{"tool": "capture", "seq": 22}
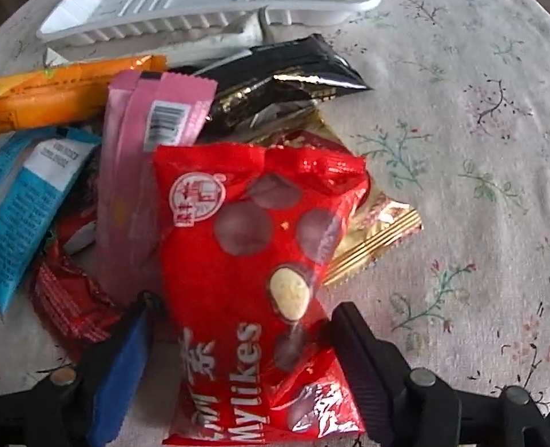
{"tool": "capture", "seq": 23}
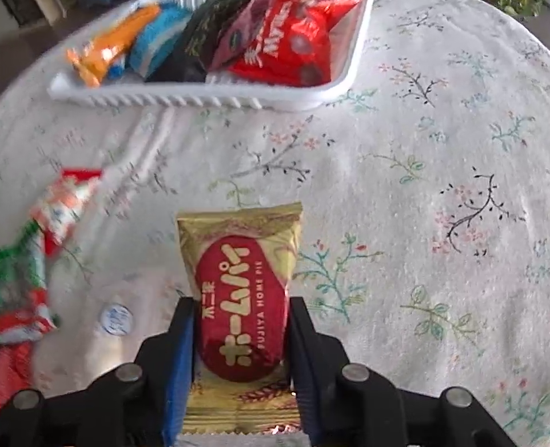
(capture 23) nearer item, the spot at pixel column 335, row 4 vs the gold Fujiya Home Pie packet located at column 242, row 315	the gold Fujiya Home Pie packet located at column 242, row 315
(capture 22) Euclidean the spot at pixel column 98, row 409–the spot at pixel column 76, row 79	154 mm
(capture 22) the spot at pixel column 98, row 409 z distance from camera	60 mm
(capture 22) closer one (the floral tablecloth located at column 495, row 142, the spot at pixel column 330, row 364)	the spot at pixel column 330, row 364
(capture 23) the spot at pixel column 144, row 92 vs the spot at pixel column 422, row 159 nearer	the spot at pixel column 422, row 159
